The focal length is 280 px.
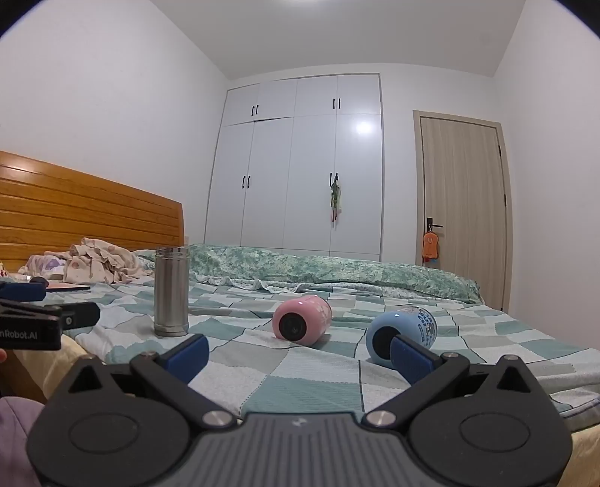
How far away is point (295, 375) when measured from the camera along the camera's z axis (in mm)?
307

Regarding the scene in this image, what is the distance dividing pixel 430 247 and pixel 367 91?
1678 mm

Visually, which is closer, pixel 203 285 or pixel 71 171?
pixel 203 285

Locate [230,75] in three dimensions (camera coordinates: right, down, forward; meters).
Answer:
(-0.854, -2.331, 2.651)

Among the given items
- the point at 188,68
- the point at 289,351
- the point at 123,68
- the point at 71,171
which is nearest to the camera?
the point at 289,351

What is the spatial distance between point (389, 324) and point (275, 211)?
2330 millimetres

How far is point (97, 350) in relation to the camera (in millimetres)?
282

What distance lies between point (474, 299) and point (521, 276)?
135.8 centimetres

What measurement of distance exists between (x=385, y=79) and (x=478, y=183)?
1.413 meters

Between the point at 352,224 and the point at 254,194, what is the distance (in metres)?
0.997

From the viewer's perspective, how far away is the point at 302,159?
2504 mm

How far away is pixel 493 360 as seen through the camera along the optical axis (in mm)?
327

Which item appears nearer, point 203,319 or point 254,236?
point 203,319

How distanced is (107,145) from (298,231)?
1771mm

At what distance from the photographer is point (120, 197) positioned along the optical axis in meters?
1.600

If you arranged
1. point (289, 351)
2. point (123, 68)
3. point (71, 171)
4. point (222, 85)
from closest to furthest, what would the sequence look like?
point (289, 351) < point (71, 171) < point (123, 68) < point (222, 85)

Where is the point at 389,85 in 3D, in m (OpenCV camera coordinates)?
(0.879, -1.879, 2.281)

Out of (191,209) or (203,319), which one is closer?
(203,319)

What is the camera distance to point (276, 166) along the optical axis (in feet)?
8.433

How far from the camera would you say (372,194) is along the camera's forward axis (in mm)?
2331

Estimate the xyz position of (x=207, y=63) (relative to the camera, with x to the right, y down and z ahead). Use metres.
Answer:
(-1.034, -2.254, 2.294)

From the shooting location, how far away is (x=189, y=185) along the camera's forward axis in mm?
2454

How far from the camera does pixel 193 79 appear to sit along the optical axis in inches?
84.57
